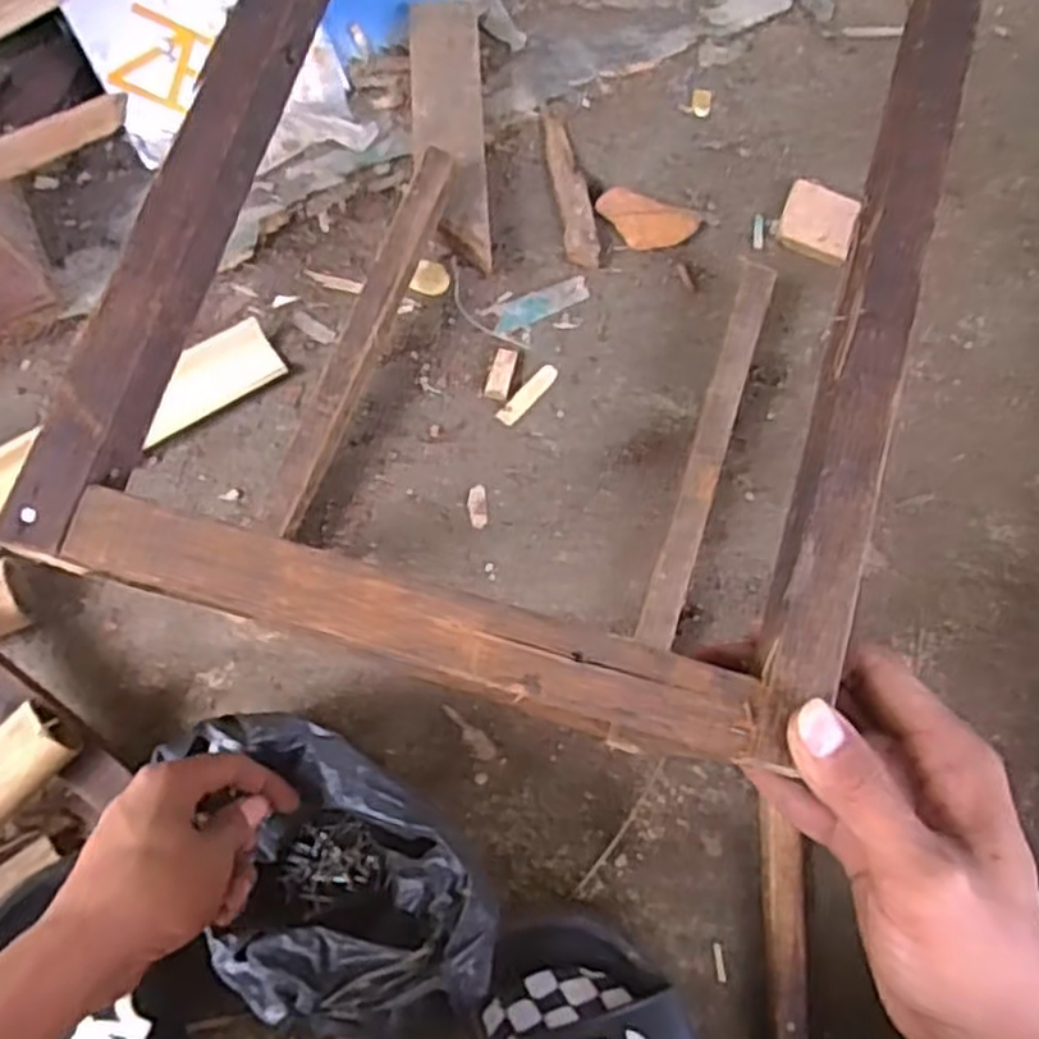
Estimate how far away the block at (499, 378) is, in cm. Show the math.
Edge pixels: (510, 348), (493, 401)
Real size ≈ 4.1 cm
Size in pixels = √((510 − 493)² + (401 − 348)²) = 56 px
Focal length ≈ 890 px
Distance from the camera = focal length × real size / size in pixels = 890 × 4.1 / 56 = 65.2 cm
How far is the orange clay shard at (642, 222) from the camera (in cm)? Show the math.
Edge pixels: (596, 200), (696, 233)
Real size ≈ 8.4 cm
Size in pixels = √((696 − 596)² + (233 − 200)²) = 105 px
Distance from the camera = focal length × real size / size in pixels = 890 × 8.4 / 105 = 71.2 cm
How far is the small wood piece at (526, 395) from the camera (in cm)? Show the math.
Edge pixels: (555, 367), (501, 423)
Real size ≈ 5.8 cm
Size in pixels = √((555 − 501)² + (423 − 367)²) = 78 px
Distance from the camera = focal length × real size / size in pixels = 890 × 5.8 / 78 = 66.2 cm
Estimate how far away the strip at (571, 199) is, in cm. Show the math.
Edge pixels: (552, 113), (586, 269)
Real size ≈ 12.8 cm
Size in pixels = √((586 − 552)² + (269 − 113)²) = 160 px
Distance from the camera = focal length × real size / size in pixels = 890 × 12.8 / 160 = 71.2 cm
